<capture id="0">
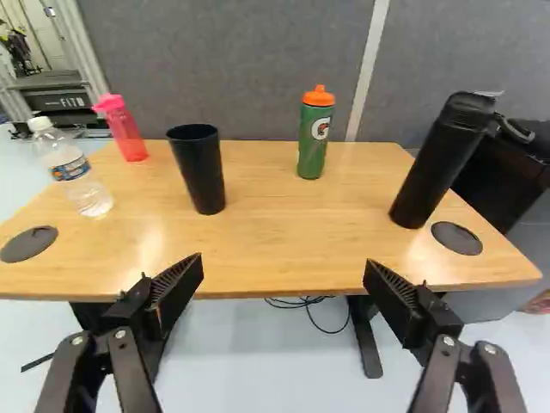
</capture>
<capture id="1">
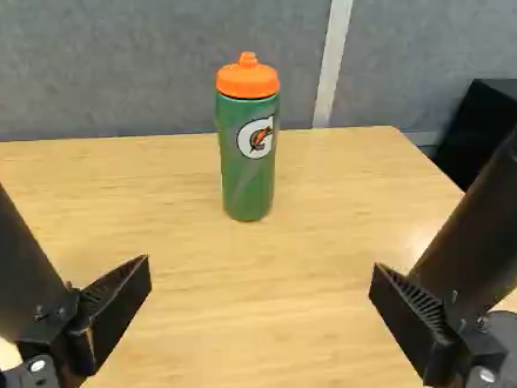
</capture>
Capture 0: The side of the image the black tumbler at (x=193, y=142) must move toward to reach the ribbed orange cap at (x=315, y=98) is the right.
